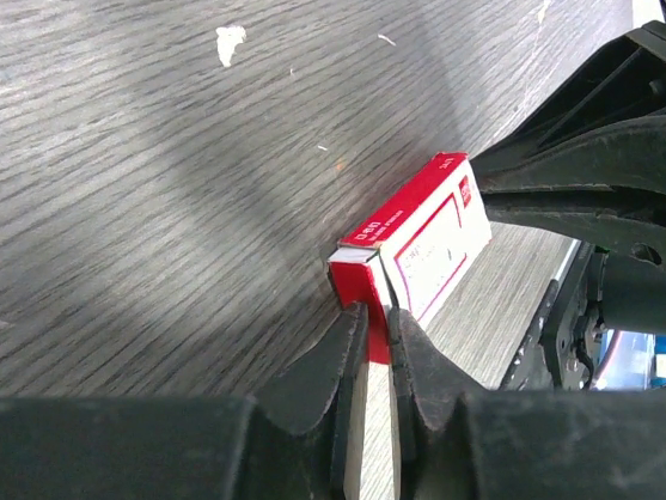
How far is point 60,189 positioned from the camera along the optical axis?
0.093 meters

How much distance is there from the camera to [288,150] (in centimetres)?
13.4

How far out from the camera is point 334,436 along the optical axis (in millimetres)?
70

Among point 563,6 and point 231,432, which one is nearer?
point 231,432

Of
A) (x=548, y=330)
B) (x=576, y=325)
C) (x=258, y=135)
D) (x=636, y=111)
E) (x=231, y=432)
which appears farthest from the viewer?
(x=576, y=325)

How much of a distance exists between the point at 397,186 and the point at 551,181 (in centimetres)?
5.0

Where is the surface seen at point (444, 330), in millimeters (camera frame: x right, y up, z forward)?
(45, -33, 206)

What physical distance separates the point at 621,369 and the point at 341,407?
0.529 metres

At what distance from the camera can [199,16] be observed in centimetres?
11.2

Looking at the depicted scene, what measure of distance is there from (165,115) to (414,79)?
0.100 m

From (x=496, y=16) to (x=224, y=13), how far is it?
16.0 cm

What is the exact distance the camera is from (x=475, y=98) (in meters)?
0.217

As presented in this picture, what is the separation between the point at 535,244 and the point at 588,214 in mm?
140

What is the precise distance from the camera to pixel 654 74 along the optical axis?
0.142 metres

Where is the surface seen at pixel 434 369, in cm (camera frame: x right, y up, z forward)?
(1.9, -2.2, 9.2)

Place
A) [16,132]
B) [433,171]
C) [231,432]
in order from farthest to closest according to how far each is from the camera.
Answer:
[433,171], [16,132], [231,432]

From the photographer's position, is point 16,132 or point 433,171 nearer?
point 16,132

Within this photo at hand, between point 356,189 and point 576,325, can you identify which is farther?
point 576,325

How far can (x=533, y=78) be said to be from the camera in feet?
0.892

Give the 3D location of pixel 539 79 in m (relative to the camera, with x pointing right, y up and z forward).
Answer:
(0.117, 0.096, 0.281)

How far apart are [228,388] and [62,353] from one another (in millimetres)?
39

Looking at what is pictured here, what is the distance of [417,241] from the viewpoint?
0.509 feet

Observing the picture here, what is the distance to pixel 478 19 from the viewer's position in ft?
0.709
